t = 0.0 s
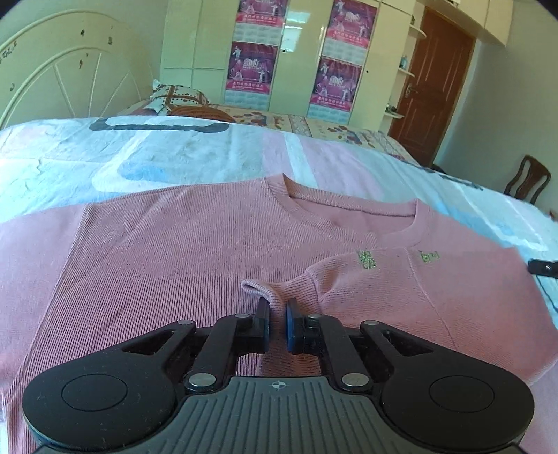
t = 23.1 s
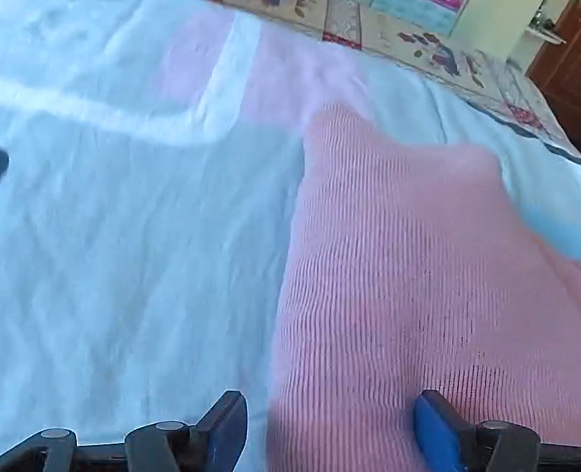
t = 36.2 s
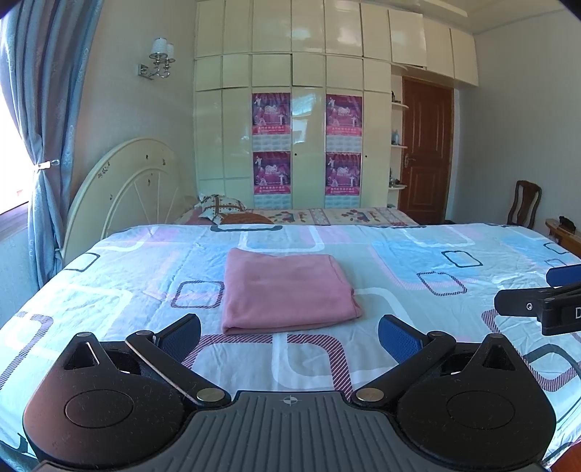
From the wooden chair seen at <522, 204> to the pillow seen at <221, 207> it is 2969 millimeters.
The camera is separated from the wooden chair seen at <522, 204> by 2056 millimeters.
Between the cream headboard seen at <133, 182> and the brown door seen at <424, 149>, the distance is 3454 millimeters.
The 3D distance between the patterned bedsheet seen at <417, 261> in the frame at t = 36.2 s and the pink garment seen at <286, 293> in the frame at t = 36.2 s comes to 407 millimeters.
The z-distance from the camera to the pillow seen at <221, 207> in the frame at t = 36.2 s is 1978 millimeters.
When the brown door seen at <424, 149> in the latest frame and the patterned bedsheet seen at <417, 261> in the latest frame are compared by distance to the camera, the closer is the patterned bedsheet.
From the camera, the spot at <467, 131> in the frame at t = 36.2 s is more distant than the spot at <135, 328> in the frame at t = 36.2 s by 2454 millimeters.
